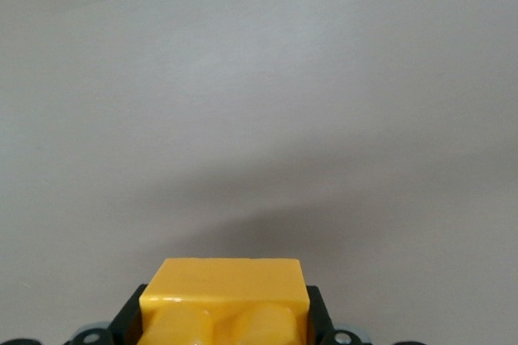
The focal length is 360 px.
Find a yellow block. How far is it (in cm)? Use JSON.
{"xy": [231, 316], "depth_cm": 12.5}
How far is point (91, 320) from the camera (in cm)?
36.9
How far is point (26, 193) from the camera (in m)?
0.347
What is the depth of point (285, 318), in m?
0.120
